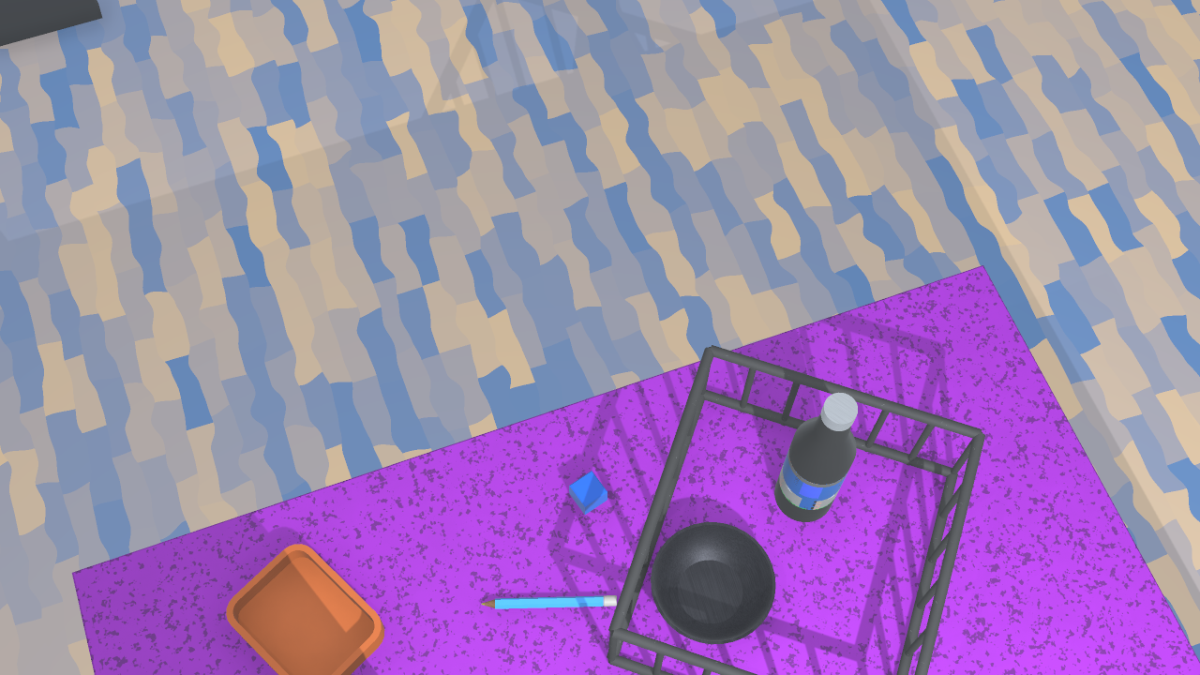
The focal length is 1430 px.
Q1. How far off is the block at column 588, row 492 from point column 1045, row 37 (feet)? A rough figure will do.
A1. 5 ft

Q2. Given 2 ft, is the tray at column 305, row 617 nearer the camera than that?
A2. no

Q3. Determine whether point column 250, row 355 is positioned farther from the camera than the bottle at column 817, row 460.
A3. yes

Q4. Find the distance between the pencil at column 552, row 602 and the camera. Use feet. A rough figure will do.
A4. 5 ft

Q5. Quick one: depth of the block at column 588, row 492 (feet)? A rough figure will do.
A5. 5 ft

Q6. What's the depth of point column 1045, row 37 in this frame (feet)? A rough figure will do.
A6. 9 ft

Q7. Could you work out the distance between the tray at column 305, row 617 and point column 250, row 355 (feet)? A rough figure will do.
A7. 3 ft

